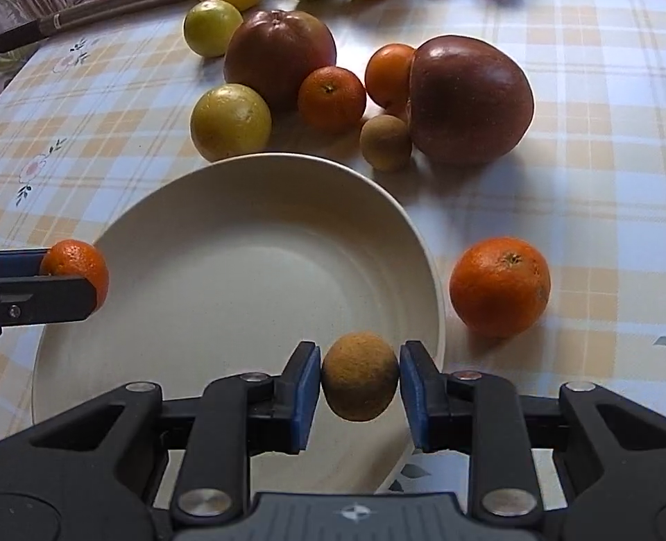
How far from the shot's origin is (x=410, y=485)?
18.1 cm

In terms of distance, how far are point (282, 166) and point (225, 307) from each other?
2.93 inches

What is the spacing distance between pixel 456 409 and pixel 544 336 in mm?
114

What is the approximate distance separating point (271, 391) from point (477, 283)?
10.6 cm

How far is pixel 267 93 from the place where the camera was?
0.944 feet

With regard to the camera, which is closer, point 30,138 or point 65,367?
point 65,367

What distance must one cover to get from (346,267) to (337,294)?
14mm

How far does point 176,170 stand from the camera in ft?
1.035

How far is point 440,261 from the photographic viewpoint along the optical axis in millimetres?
227

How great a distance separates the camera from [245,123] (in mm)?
269

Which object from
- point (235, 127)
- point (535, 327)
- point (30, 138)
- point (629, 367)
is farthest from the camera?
point (30, 138)

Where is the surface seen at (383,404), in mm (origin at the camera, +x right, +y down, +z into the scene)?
(13, 35, 134)

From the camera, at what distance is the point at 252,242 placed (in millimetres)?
261

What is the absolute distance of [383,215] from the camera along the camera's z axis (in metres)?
0.221

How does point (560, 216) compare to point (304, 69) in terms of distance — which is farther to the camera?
point (304, 69)

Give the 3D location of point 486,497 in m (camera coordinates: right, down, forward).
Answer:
(0.020, 0.031, 0.062)

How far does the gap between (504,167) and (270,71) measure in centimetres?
14.1

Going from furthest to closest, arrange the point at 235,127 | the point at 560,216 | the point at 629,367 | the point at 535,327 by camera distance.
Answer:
1. the point at 235,127
2. the point at 560,216
3. the point at 535,327
4. the point at 629,367

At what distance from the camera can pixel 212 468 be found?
2.76 inches

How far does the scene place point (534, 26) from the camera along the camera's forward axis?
0.293m

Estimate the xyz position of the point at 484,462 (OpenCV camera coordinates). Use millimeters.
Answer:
(22, 29, 70)

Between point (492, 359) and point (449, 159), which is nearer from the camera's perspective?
point (492, 359)

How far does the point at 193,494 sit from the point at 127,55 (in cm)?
47.5
